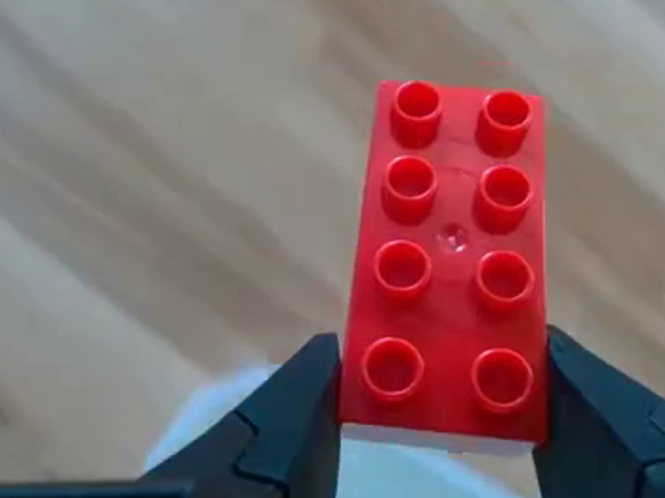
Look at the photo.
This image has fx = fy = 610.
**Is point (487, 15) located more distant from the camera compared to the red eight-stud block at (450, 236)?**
yep

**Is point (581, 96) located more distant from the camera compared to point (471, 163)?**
yep

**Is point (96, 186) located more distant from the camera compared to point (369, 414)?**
yep

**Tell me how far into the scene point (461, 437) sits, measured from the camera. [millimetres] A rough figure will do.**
85

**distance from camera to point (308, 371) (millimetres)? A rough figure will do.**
88

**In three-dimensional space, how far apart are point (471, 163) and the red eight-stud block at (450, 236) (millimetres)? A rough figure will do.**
14

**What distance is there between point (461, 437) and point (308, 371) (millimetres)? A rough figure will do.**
24

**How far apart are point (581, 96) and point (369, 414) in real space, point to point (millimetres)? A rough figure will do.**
199

